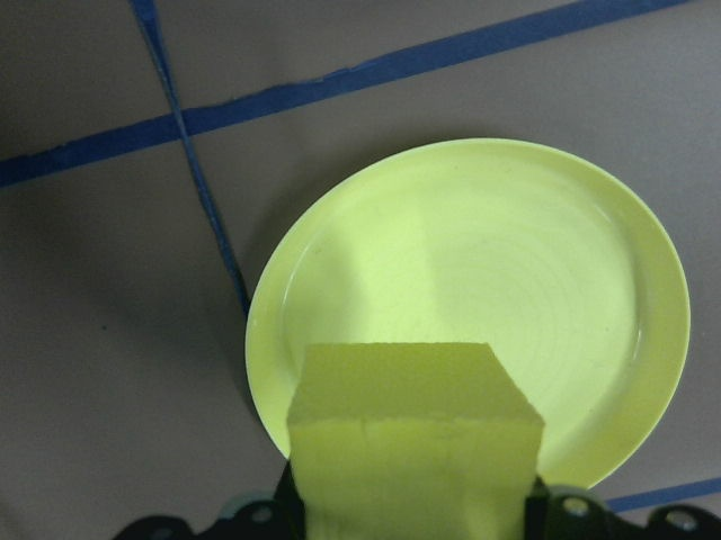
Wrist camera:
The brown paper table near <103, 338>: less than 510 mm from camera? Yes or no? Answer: Yes
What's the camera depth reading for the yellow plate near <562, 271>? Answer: I'd estimate 235 mm.
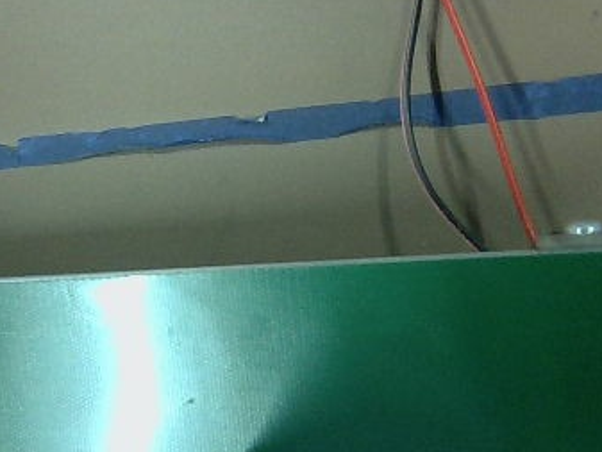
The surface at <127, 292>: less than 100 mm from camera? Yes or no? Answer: No
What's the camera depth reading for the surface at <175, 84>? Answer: I'd estimate 265 mm.
